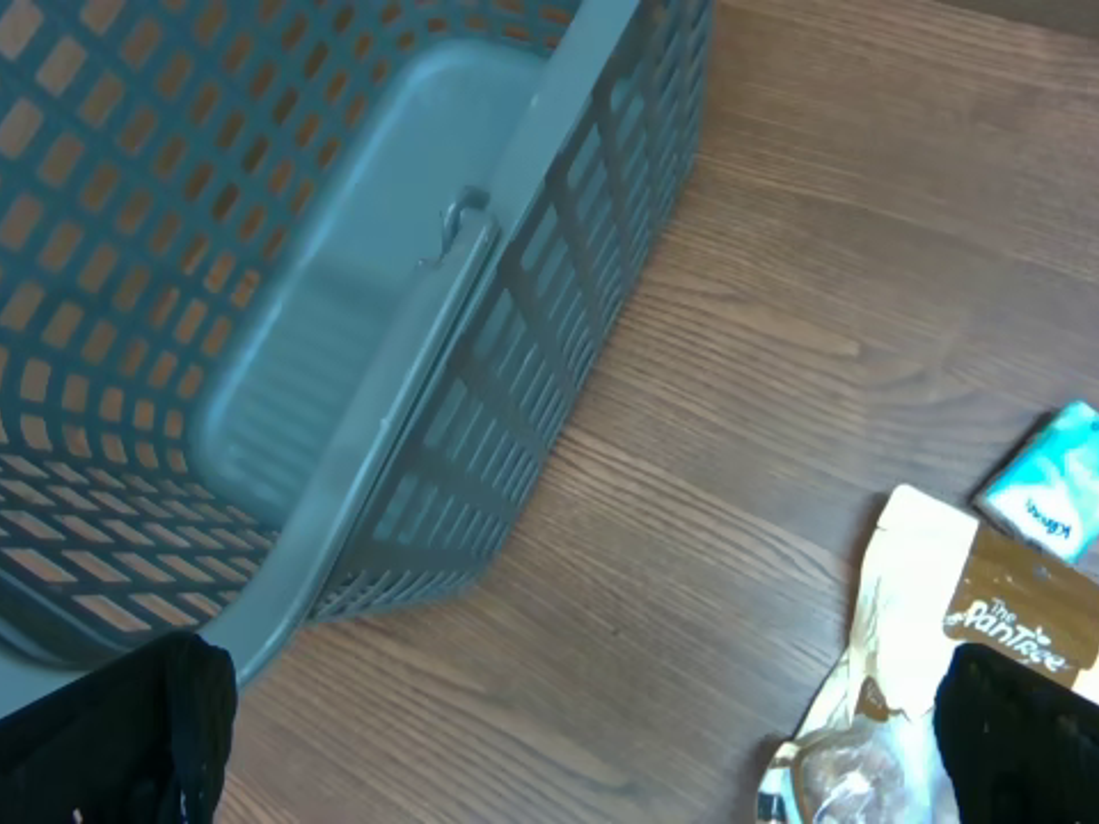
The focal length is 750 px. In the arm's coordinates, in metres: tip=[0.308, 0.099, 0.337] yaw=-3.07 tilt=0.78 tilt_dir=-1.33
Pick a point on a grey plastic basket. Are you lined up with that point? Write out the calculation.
Grey plastic basket: pixel (301, 344)
Spot straight below the gripper: (675, 657)
Error right in the picture: about -0.241 m
Error up in the picture: about 0.197 m
Picture right, in the arm's axes = (cos(yaw), sin(yaw)) = (cos(-3.07), sin(-3.07)) = (-0.997, -0.072)
Picture up, in the arm's axes = (-sin(yaw), cos(yaw)) = (0.072, -0.997)
Move = error right * picture right + error up * picture up = -0.241 * (-0.997, -0.072) + 0.197 * (0.072, -0.997) = (0.254, -0.179) m
Target = tip + move = (0.308, 0.099) + (0.254, -0.179) = (0.562, -0.080) m
Length of the move = sqrt(0.254^2 + (-0.179)^2) = 0.311 m
Lined up (within 0.02 m)? 0.311 >= 0.02, so no
